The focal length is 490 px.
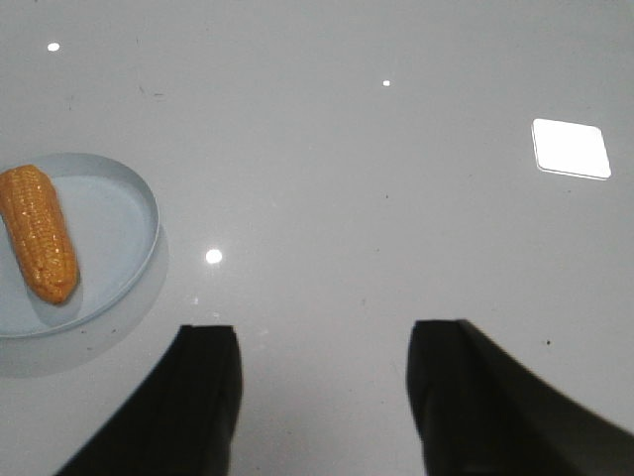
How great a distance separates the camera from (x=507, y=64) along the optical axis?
24.16 inches

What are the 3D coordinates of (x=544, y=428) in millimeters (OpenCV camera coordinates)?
(35, 31, 76)

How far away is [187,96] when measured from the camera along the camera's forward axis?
54.9cm

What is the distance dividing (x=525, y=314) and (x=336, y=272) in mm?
161

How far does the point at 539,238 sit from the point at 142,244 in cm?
36.2

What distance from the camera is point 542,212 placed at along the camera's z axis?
47.6cm

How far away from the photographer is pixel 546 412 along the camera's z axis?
79 millimetres

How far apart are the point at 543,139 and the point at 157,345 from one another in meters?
0.445

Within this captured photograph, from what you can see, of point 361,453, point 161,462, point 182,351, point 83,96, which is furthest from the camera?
point 83,96

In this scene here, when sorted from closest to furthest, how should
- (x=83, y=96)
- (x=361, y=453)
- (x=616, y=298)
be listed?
1. (x=361, y=453)
2. (x=616, y=298)
3. (x=83, y=96)

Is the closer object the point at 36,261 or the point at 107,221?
the point at 36,261

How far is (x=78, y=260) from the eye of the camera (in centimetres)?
41.8

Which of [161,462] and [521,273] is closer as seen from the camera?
[161,462]

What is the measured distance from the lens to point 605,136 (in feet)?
1.787

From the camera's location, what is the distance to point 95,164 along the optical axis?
1.545 feet

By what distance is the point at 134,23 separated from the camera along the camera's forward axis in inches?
24.55

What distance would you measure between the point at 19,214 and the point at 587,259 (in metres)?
0.489

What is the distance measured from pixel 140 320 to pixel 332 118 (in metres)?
0.292

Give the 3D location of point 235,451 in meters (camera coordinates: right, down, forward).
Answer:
(-0.054, 0.155, 0.338)

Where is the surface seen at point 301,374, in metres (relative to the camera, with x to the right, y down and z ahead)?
(-0.009, 0.112, 0.371)

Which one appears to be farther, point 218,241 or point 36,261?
point 218,241

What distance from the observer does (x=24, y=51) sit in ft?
1.904

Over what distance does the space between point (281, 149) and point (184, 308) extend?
0.649 feet
